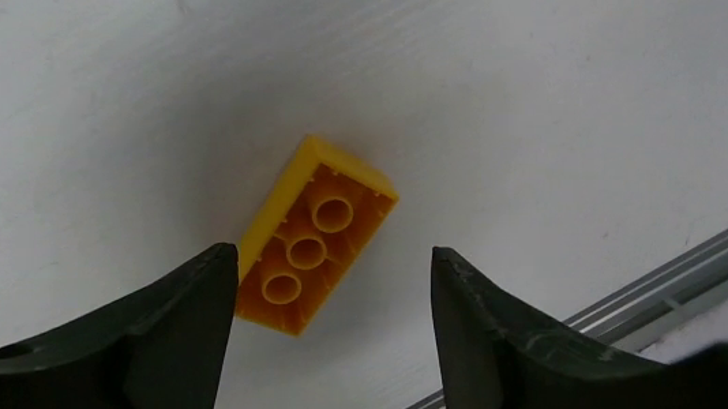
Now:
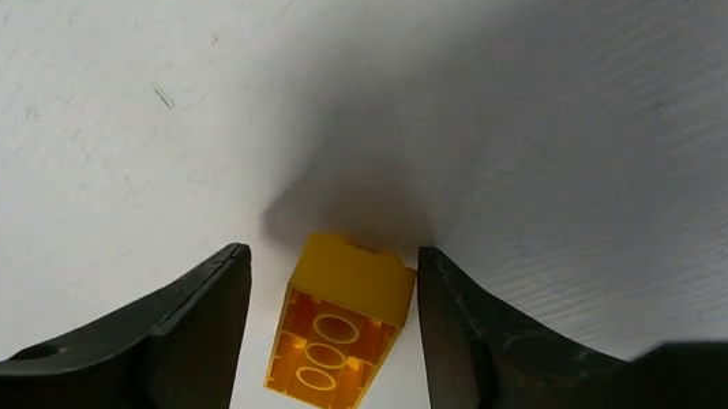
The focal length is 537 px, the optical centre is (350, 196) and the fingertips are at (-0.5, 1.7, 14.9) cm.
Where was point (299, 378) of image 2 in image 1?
[263, 292]
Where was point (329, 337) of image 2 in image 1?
[321, 226]
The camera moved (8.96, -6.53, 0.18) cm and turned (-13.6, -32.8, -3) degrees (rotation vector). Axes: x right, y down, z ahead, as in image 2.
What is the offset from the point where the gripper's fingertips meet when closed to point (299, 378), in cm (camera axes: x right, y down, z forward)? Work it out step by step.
Same point in image 1: (263, 292)
Lens distortion: small
Without the rotation = (263, 292) rotated by (13.6, 32.8, 3) degrees = (583, 166)
Shift in x = 583 − 299 = 284 px
Pixels from centre = 583 − 350 = 233 px
Depth = (focal length × move right − pixels from centre × move ahead) ÷ shift = (537 × 8.96 − 233 × 0.18) ÷ 284 = (4811.52 − 41.94) ÷ 284 = 4769.58 ÷ 284 = 16.8 cm
Right of the camera = (x − centre x) × depth ÷ focal length = (299 − 350) × 16.8 ÷ 537 = -1.6 cm
Down from the camera = (y − centre y) × depth ÷ focal length = (378 − 196) × 16.8 ÷ 537 = 5.7 cm
Offset = (right, down, depth) − fingertips = (-1.6, 5.7, 16.8) − (-0.5, 1.7, 14.9) = (-1.1, 4.0, 1.9) cm
If I closed now, would that point be between the fingertips? no
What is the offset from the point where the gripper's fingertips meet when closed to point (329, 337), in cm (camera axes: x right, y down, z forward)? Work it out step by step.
Same point in image 1: (321, 226)
Lens distortion: small
Without the rotation = (321, 226) rotated by (13.6, 32.8, 3) degrees = (662, 96)
Shift in x = 662 − 329 = 333 px
Pixels from centre = 662 − 350 = 312 px
Depth = (focal length × move right − pixels from centre × move ahead) ÷ shift = (537 × 8.96 − 312 × 0.18) ÷ 333 = (4811.52 − 56.16) ÷ 333 = 4755.36 ÷ 333 = 14.3 cm
Right of the camera = (x − centre x) × depth ÷ focal length = (329 − 350) × 14.3 ÷ 537 = -0.6 cm
Down from the camera = (y − centre y) × depth ÷ focal length = (337 − 196) × 14.3 ÷ 537 = 3.8 cm
Offset = (right, down, depth) − fingertips = (-0.6, 3.8, 14.3) − (-0.5, 1.7, 14.9) = (-0.1, 2.1, -0.6) cm
If I closed now, would that point be between the fingertips? yes
